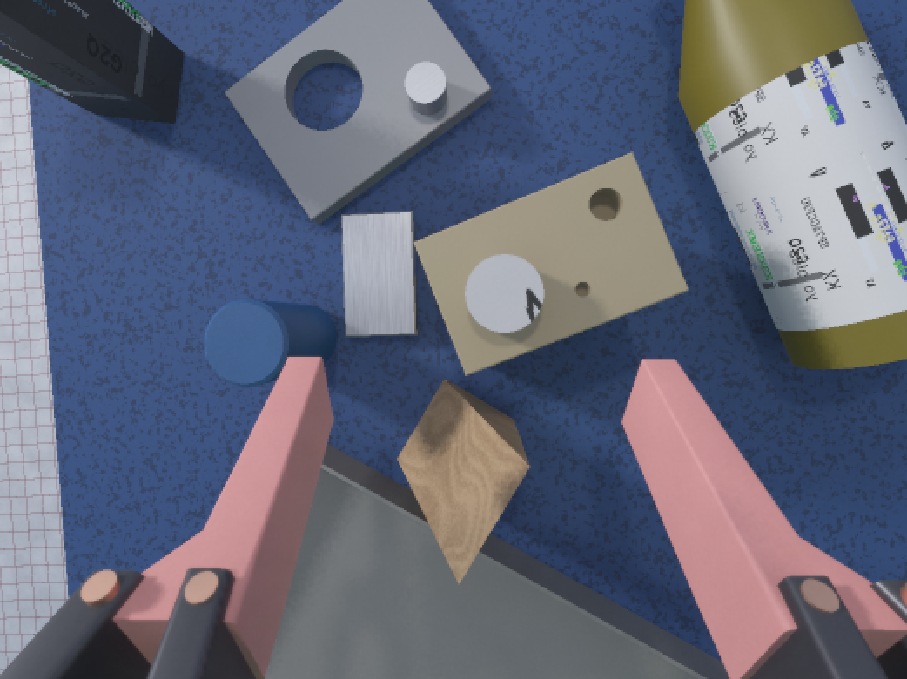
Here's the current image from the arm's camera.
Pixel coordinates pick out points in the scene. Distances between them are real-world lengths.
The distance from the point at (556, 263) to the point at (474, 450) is 74 mm.
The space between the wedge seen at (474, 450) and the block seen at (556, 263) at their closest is 14 mm.
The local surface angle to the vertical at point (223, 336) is 90 degrees.
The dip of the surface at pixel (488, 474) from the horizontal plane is 62 degrees.
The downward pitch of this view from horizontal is 86 degrees.
